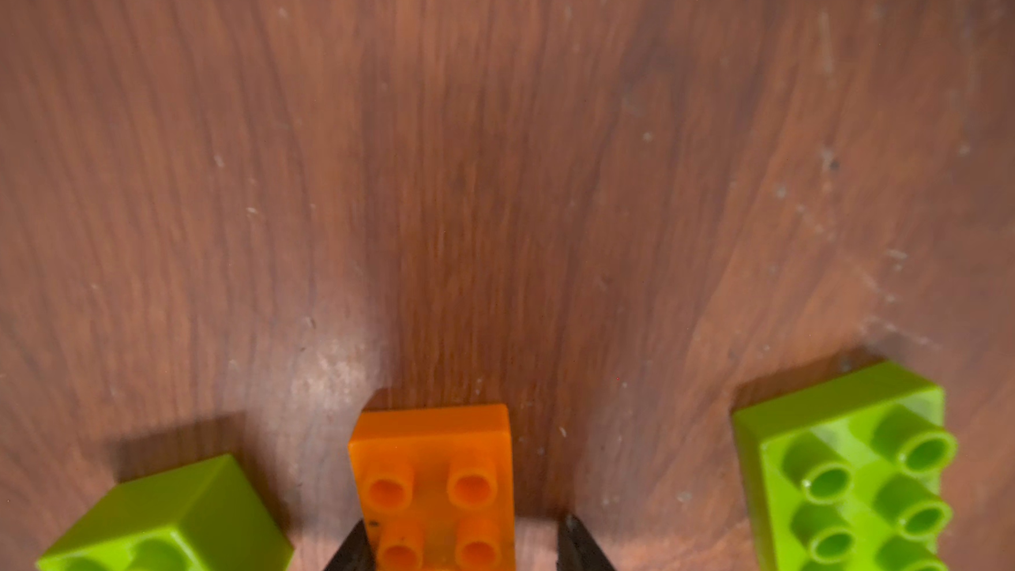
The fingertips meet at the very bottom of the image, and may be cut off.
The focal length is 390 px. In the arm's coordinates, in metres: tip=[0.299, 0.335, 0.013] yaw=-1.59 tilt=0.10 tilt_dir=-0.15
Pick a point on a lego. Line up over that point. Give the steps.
Lego: pixel (436, 491)
Where the gripper would land: (475, 543)
Offset right in the picture ≈ -0.007 m
Offset up in the picture ≈ 0.025 m
Picture right, in the arm's axes = (cos(yaw), sin(yaw)) = (cos(-1.59), sin(-1.59)) = (-0.019, -1.000)
Picture up, in the arm's axes = (-sin(yaw), cos(yaw)) = (1.000, -0.019)
Move = offset right · picture right + offset up · picture up = -0.007 · (-0.019, -1.000) + 0.025 · (1.000, -0.019) = (0.025, 0.007) m
Target = tip + move = (0.299, 0.335) + (0.025, 0.007) = (0.324, 0.342) m
Distance to move = √(0.025² + 0.007²) = 0.026 m
Lined up before the move (within 0.02 m)? 0.026 ≥ 0.02, so no
